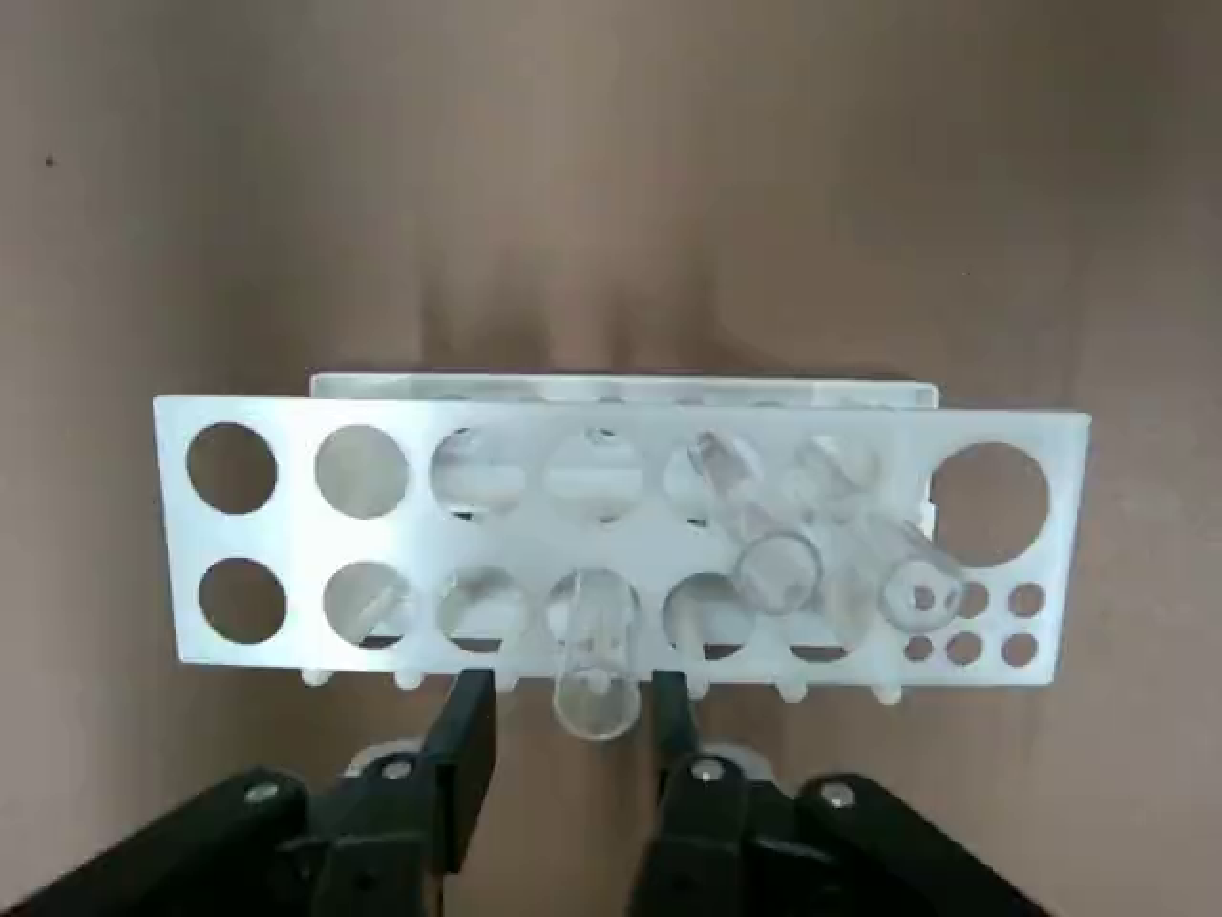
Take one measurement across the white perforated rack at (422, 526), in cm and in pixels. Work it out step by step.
Actual size ≈ 22.1 cm
Edge pixels: (167, 522), (1072, 547)
Apparent size = √((1072 − 167)² + (547 − 522)²) = 905 px
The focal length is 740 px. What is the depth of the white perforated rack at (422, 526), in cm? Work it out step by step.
Distance = focal length × actual size ÷ apparent size = 740 × 22.1 ÷ 905 = 18.1 cm
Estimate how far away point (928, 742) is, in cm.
29.3
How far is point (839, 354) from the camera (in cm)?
26.5
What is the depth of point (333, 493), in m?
0.181
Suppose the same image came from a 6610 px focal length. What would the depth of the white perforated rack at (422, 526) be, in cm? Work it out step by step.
Distance = focal length × actual size ÷ apparent size = 6610 × 22.1 ÷ 905 = 161.4 cm
